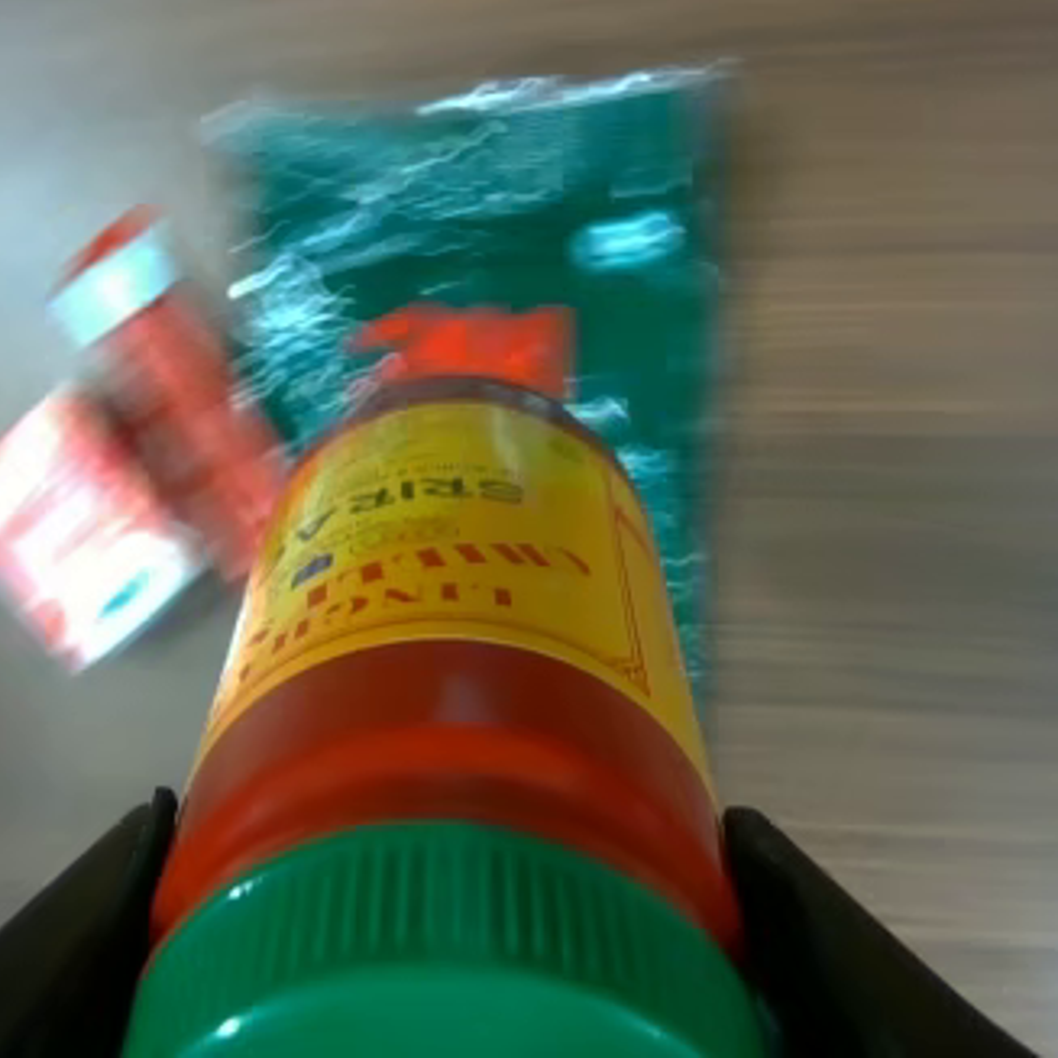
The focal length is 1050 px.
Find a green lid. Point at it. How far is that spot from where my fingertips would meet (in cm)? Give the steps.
Where the fingertips would meet: at (447, 858), depth ~ 9.5 cm
Green lid: at (418, 939), depth ~ 6.5 cm
Ahead = object depth - fingertip depth = 6.5 - 9.5 = -3.0 cm
Right of the fingertips ~ -0.2 cm
Down from the fingertips ~ -0.6 cm
Total distance = sqrt(ahead**2 + right**2 + down**2) = sqrt((-3.0)**2 + (-0.2)**2 + (-0.6)**2) = 3.1 cm
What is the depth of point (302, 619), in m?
0.097
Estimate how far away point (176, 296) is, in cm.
33.7
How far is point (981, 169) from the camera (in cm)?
29.7
